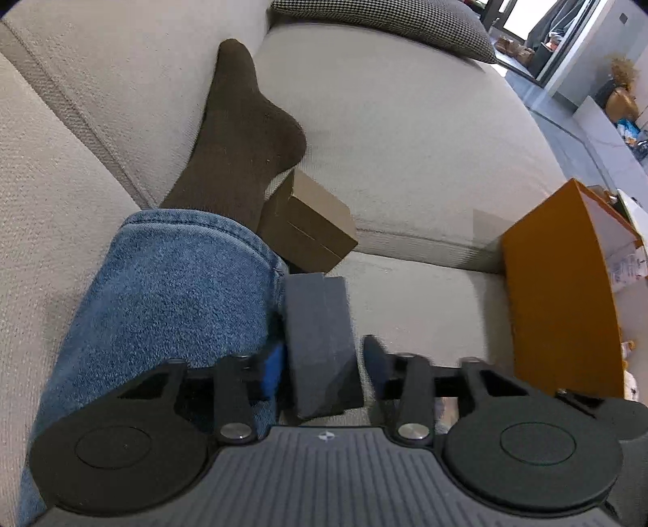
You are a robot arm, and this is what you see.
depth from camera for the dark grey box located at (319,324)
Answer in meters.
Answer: 0.135 meters.
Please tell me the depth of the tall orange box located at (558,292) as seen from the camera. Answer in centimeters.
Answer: 19.5 centimeters.
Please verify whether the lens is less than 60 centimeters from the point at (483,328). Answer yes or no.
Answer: Yes.
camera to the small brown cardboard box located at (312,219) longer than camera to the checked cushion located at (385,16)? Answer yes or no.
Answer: No.
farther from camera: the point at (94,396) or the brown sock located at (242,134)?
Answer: The brown sock located at (242,134).
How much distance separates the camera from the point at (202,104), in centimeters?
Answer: 25.0 centimeters.
